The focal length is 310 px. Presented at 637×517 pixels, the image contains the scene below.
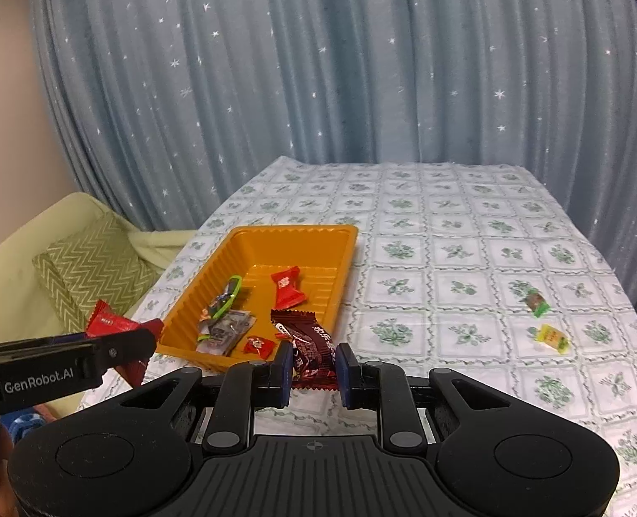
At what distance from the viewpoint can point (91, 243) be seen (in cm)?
94.8

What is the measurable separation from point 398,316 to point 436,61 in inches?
28.62

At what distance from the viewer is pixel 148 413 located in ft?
0.19

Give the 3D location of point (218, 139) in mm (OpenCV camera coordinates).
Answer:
(-346, -419, 994)

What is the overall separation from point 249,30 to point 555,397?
42.73 inches

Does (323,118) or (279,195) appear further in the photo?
(323,118)

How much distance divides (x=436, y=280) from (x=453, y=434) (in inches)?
16.40

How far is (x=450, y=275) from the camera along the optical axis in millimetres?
444

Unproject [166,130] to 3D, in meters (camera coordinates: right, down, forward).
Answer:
(-0.584, -0.504, 1.031)

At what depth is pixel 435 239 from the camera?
0.52 meters

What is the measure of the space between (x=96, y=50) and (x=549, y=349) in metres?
1.64

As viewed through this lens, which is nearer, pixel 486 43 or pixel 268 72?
pixel 486 43

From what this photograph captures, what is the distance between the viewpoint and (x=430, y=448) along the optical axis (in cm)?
5.3

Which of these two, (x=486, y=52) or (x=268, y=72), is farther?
(x=268, y=72)

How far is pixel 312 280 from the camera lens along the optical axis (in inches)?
19.00

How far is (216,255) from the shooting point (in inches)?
18.48

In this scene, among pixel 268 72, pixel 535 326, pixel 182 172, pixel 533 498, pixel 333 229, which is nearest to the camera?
pixel 533 498

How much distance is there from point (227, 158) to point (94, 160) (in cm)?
70.4

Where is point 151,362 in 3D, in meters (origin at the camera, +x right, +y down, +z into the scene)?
(-0.242, 0.148, 0.386)

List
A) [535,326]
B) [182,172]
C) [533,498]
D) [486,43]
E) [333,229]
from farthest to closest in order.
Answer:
1. [182,172]
2. [486,43]
3. [333,229]
4. [535,326]
5. [533,498]

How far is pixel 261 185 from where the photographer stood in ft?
2.76

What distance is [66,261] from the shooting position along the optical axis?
0.84 metres

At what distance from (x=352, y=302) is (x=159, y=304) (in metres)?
0.33
